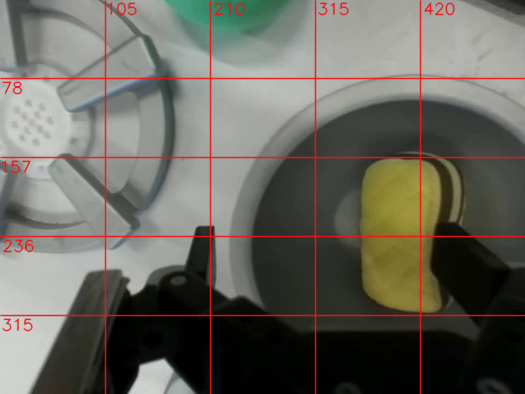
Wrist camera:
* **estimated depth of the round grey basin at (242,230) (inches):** 8.0
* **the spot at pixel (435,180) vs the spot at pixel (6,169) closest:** spot at pixel (435,180)
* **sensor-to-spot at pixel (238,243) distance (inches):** 8.0
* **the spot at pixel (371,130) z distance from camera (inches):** 7.9
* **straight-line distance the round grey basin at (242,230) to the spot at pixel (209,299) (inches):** 4.0
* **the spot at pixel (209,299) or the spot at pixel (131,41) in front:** spot at pixel (209,299)
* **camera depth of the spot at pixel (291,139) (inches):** 7.9
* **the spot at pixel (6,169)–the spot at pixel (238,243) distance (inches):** 4.6
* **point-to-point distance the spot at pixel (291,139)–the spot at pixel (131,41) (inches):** 3.4
